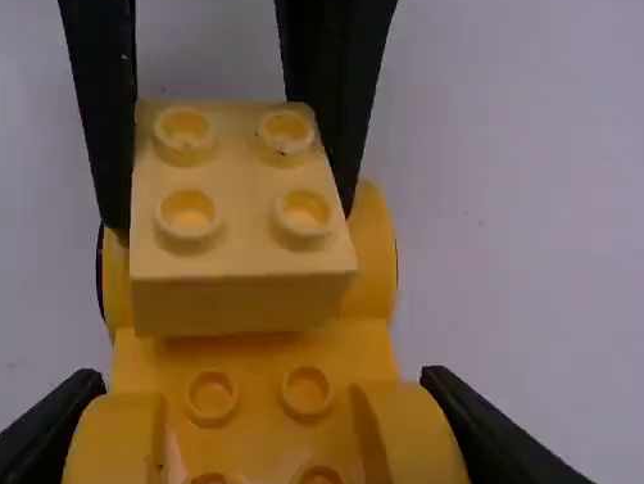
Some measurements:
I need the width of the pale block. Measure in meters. About 0.033 m.
